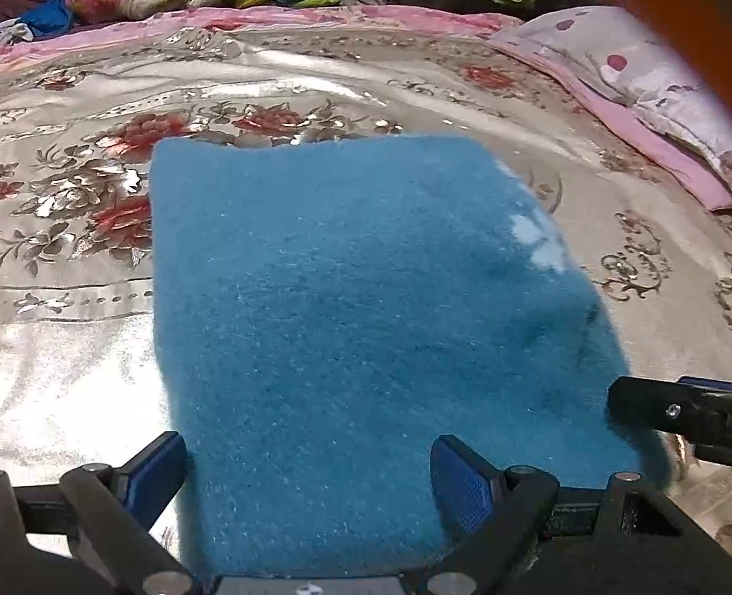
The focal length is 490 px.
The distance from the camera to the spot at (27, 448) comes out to 19.0 cm.
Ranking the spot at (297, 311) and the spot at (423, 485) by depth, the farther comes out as the spot at (297, 311).
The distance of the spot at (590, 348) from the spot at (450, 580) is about 17.6 cm.
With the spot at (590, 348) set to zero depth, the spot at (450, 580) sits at -14.9 cm.
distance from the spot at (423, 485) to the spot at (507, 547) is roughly 9.6 cm
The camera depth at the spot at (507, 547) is 7.0 cm.
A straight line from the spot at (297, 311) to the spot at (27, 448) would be 15.5 cm long.
